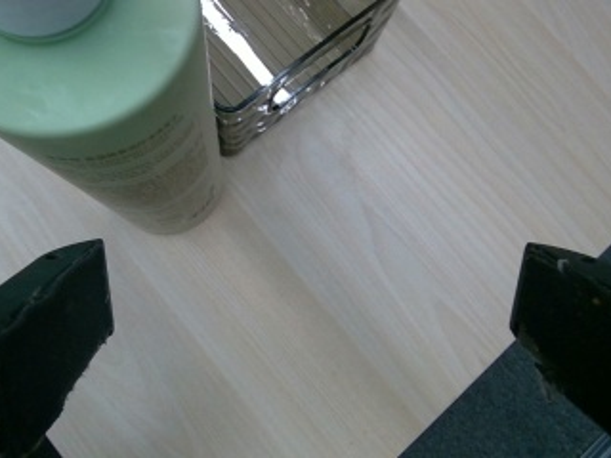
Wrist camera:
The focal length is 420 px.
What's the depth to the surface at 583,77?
35.1 centimeters.

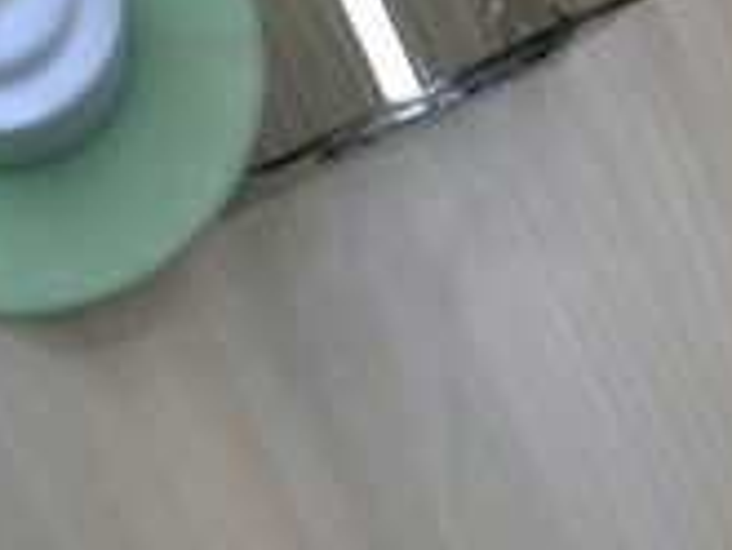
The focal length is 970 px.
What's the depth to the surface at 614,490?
35.9 centimeters.

